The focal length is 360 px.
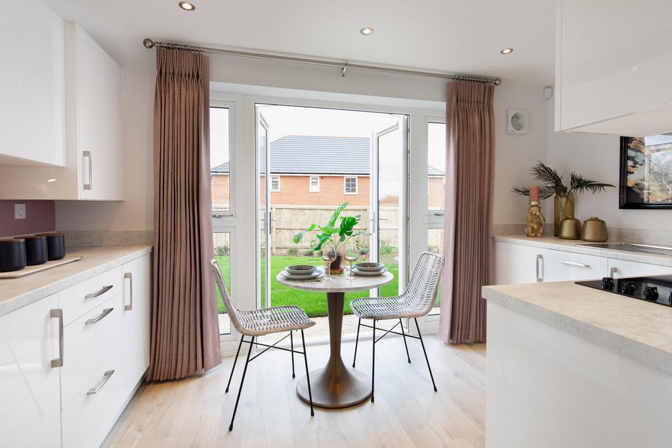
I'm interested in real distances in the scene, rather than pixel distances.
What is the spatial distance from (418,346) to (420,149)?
1752 mm

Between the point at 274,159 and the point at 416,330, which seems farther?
the point at 274,159

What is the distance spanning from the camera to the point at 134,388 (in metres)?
2.27

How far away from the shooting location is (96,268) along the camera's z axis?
1.70 metres

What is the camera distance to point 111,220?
2.57m

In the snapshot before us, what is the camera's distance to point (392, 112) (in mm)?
3268

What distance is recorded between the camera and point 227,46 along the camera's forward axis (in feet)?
8.39

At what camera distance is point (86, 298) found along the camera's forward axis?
5.26ft

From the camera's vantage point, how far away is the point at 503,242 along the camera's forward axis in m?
3.16

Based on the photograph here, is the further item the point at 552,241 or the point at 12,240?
the point at 552,241

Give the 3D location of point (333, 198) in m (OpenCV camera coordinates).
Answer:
(-0.07, -0.57, 8.07)

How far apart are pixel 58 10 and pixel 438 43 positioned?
7.70ft

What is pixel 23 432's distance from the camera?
1.15 m

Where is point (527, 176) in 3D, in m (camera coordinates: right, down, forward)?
(1.80, -0.45, 3.39)

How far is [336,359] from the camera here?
238 cm

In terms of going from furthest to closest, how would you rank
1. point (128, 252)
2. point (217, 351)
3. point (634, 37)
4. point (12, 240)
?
point (217, 351) > point (128, 252) > point (12, 240) > point (634, 37)

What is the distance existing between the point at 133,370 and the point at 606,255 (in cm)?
301

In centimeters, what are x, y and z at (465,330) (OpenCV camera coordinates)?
(113, 93, 315)

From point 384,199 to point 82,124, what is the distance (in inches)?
101

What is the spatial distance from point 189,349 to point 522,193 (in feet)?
10.1

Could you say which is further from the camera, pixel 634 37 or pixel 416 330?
pixel 416 330

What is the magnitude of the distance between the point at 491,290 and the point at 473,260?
204 cm

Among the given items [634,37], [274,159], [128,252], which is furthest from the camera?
[274,159]
